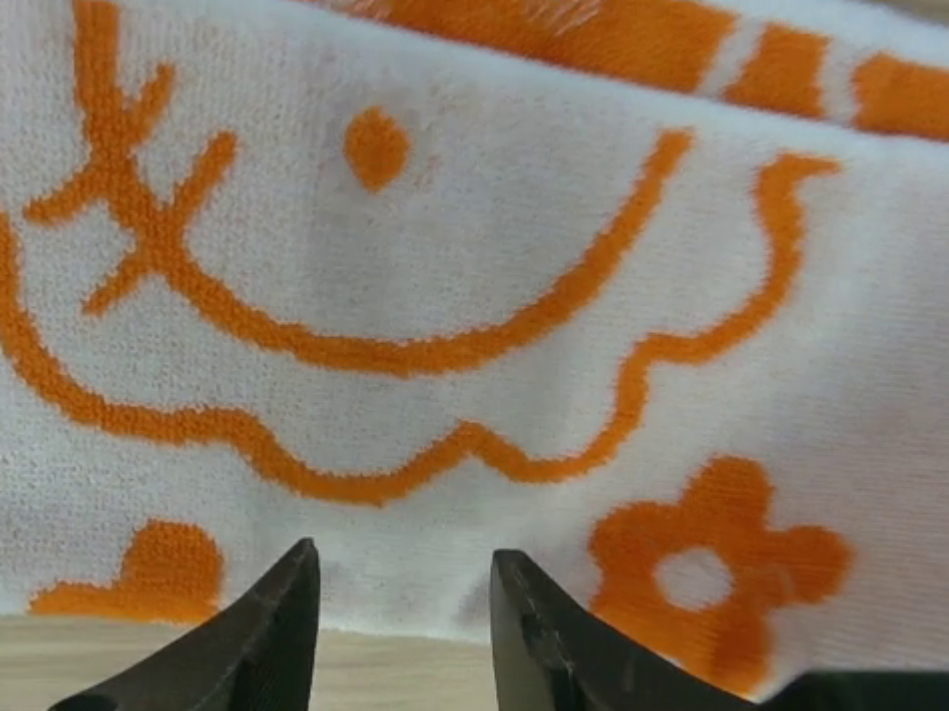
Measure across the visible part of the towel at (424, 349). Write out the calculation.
True span ≈ 12.5 cm
Opposite edges: (396, 633), (455, 37)
Span in pixels = √((455 - 396)² + (633 - 37)²) = 599 px
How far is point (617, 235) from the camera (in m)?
0.151
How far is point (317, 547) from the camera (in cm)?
17.3
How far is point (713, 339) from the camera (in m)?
0.168
